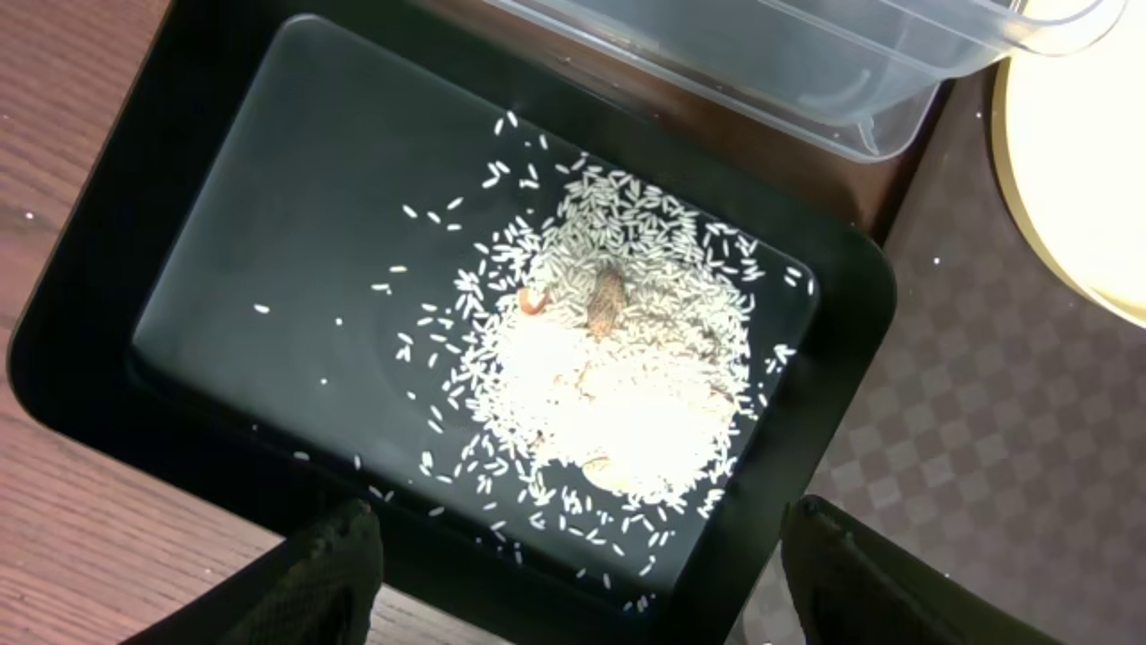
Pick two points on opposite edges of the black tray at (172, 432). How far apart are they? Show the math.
Physical size ≈ 27.2 cm
Edges: (105, 156), (801, 488)
Apparent size = √((801 − 105)² + (488 − 156)²) = 771 px
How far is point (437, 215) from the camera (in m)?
0.236
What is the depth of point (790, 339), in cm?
24.4
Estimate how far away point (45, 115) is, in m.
0.234
